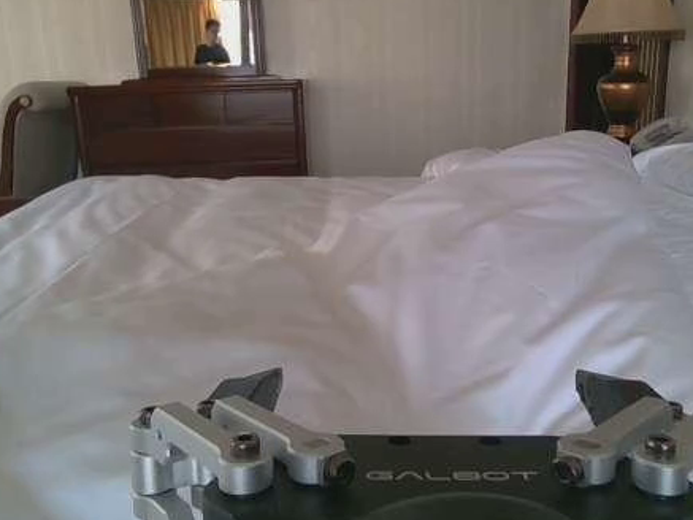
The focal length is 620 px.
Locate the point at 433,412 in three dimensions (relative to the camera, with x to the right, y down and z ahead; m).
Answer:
(0.065, 0.112, 0.456)

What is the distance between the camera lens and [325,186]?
1.645 m

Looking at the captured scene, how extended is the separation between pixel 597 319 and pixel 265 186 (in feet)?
3.930

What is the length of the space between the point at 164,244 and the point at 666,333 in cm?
86.3

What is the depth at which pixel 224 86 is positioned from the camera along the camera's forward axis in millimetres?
3198

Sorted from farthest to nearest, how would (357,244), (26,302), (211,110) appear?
1. (211,110)
2. (26,302)
3. (357,244)

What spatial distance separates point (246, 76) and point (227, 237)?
8.353ft

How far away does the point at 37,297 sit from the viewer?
863 mm

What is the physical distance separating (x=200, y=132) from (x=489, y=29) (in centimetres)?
177.3

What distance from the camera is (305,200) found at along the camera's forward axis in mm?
1450

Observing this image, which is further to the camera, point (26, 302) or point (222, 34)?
point (222, 34)

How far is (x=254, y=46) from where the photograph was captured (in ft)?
11.656

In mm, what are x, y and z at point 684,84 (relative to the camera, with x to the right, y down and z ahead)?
(1354, -705, 2350)

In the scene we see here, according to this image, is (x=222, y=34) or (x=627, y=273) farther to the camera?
(x=222, y=34)

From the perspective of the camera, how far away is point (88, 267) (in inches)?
38.93

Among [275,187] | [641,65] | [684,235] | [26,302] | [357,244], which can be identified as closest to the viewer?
[357,244]

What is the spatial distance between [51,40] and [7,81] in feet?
1.157

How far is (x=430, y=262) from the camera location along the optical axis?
1.864 feet

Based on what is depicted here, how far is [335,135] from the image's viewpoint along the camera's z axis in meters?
3.748

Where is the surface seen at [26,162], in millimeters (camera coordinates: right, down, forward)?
(-1554, -479, 3136)

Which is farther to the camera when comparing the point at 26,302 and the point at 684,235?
the point at 684,235

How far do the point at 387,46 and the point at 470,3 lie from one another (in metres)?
0.544

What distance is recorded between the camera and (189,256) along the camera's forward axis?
104.5 cm
